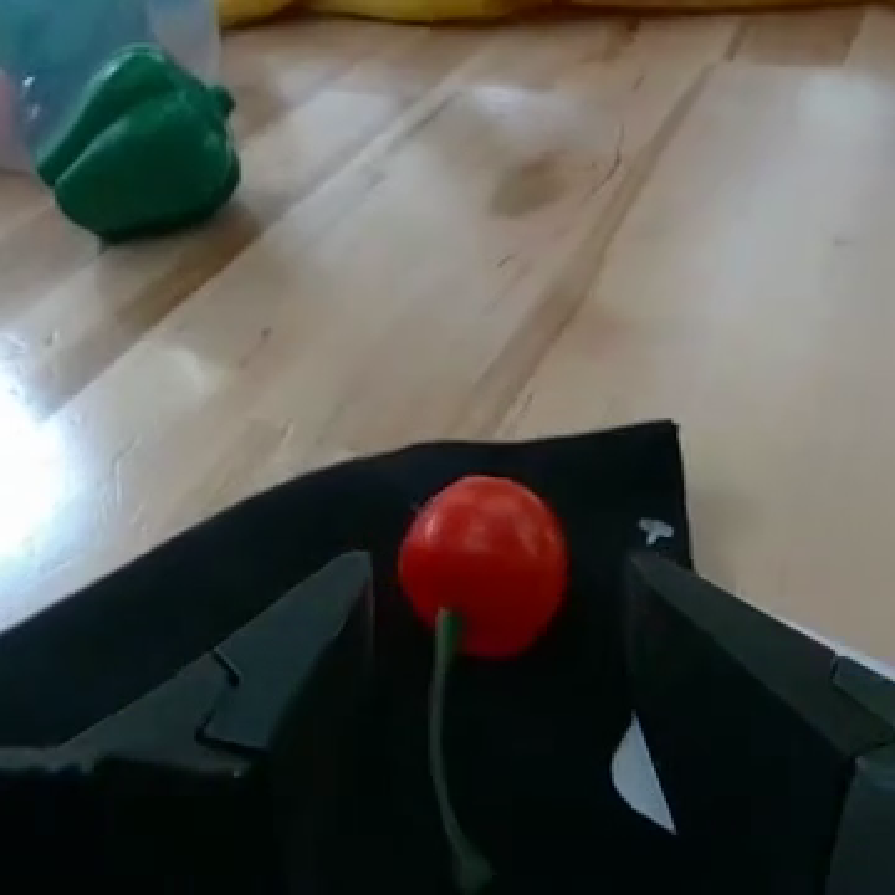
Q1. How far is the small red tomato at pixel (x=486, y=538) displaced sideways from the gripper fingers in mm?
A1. left: 4 millimeters

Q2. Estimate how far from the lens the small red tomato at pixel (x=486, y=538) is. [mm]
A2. 109 millimeters

